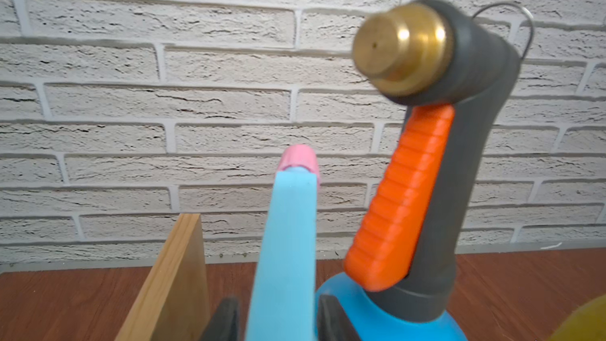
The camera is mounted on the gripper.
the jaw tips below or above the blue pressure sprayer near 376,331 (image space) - above
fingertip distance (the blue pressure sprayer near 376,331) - 2.1 inches
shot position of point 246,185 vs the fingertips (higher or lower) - higher
